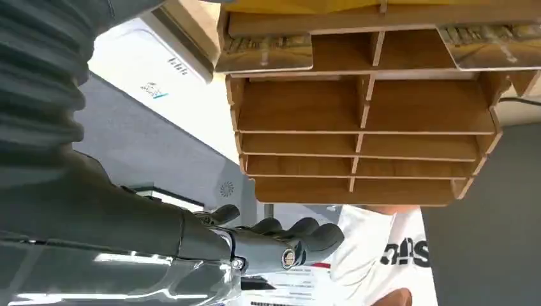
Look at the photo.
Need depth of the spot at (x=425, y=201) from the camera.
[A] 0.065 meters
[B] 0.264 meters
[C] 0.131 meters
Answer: B
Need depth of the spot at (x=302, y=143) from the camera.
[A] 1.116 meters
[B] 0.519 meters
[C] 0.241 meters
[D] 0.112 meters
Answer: C
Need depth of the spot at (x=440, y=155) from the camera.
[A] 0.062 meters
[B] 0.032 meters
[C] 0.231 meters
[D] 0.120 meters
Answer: C
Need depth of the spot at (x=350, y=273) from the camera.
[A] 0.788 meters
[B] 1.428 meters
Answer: A
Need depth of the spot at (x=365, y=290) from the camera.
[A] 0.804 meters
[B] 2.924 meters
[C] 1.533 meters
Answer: A
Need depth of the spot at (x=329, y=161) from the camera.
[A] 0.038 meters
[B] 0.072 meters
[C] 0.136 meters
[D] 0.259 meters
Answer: D
